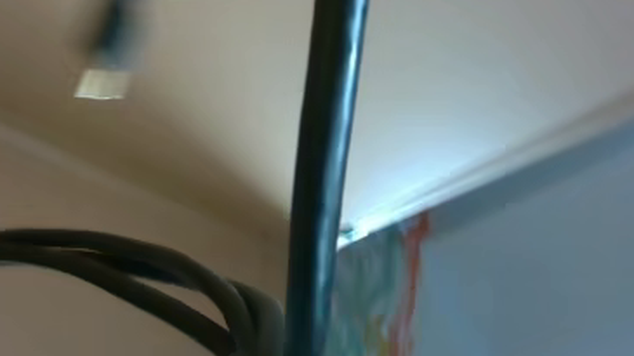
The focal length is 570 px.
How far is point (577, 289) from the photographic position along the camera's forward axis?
243.8cm

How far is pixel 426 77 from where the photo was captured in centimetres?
59.7

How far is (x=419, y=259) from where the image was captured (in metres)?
3.117

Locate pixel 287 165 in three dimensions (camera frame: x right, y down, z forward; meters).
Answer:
(-0.044, -0.017, 0.811)

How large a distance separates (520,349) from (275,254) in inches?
77.36

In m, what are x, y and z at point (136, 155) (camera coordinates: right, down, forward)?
(-0.288, -0.036, 0.881)

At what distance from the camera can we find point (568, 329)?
2.440 metres

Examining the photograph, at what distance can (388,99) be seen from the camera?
0.640 meters

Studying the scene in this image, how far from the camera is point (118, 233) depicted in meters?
0.907

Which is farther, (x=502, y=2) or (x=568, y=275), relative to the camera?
(x=568, y=275)

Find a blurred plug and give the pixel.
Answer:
(112, 40)

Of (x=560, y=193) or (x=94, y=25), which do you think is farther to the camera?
(x=560, y=193)

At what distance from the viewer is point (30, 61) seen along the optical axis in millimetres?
733

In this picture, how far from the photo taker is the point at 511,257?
2.705 meters

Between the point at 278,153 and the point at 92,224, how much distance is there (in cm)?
34.5

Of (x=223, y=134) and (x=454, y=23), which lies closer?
(x=454, y=23)

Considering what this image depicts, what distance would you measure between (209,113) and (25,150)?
368mm

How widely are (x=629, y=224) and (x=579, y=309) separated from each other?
0.413 meters
